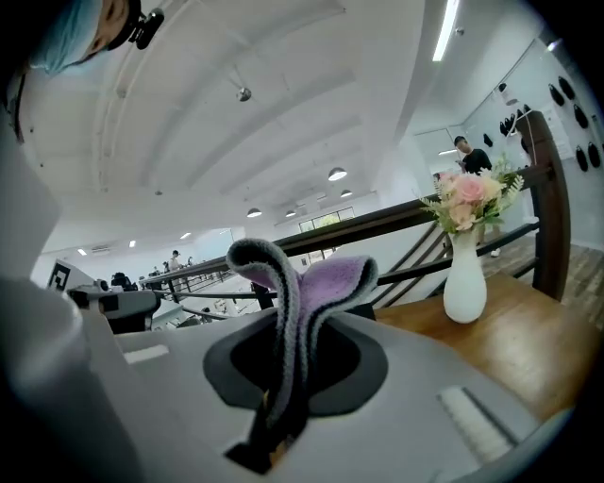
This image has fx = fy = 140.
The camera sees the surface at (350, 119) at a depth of 331 cm.
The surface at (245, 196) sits 638 cm from the camera.
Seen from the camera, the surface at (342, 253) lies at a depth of 210 cm.
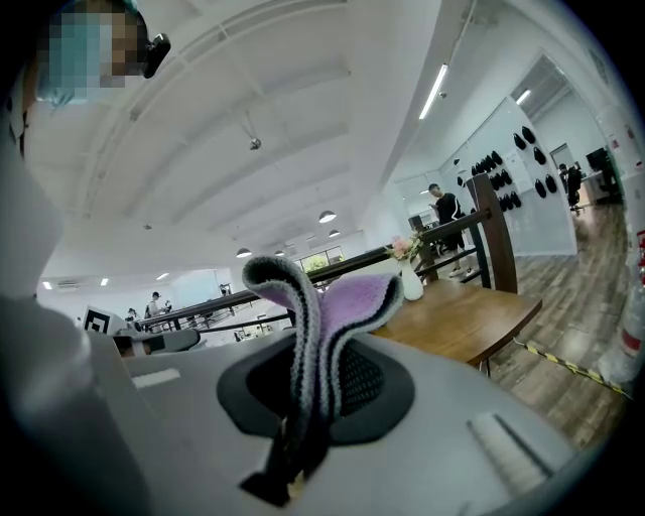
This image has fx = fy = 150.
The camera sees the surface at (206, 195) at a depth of 392 cm.
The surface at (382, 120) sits 183 cm from the camera.
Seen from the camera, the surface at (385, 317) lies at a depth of 8 cm.
